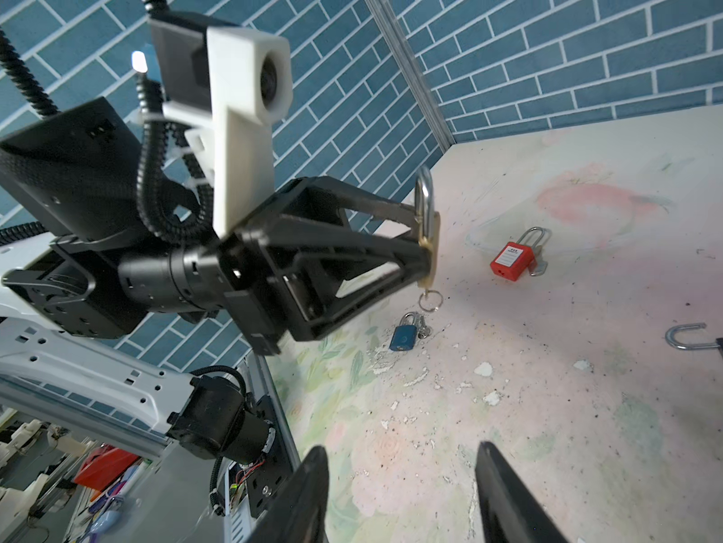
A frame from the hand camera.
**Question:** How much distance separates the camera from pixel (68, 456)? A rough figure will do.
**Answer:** about 42 inches

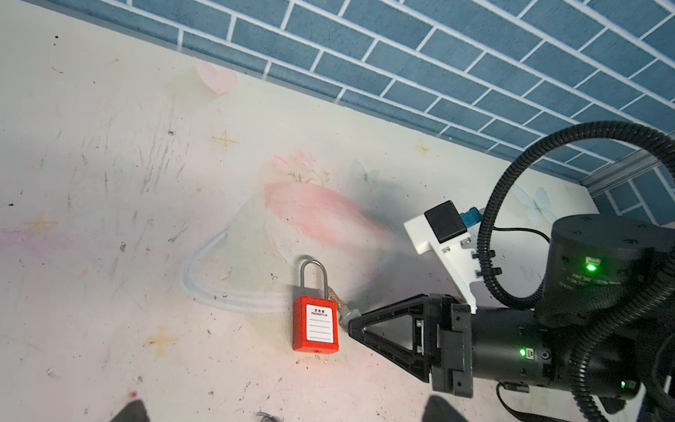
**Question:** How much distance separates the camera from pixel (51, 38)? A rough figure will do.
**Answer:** about 12 inches

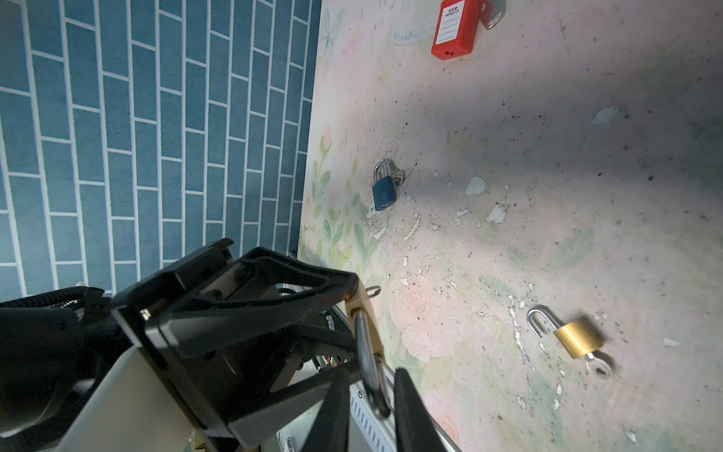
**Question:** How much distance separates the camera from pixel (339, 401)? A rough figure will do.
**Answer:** about 3 inches

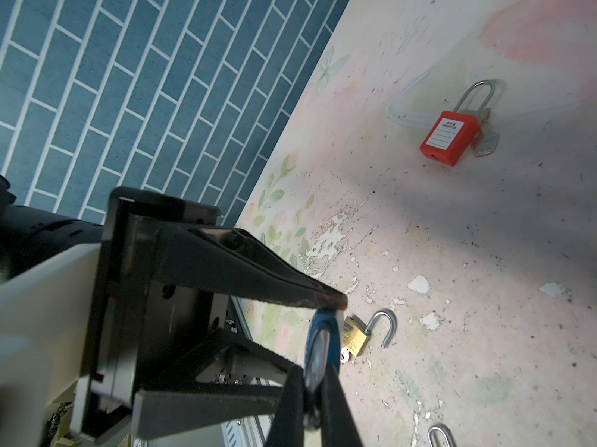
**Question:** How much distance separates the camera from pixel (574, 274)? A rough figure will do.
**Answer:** about 7 inches

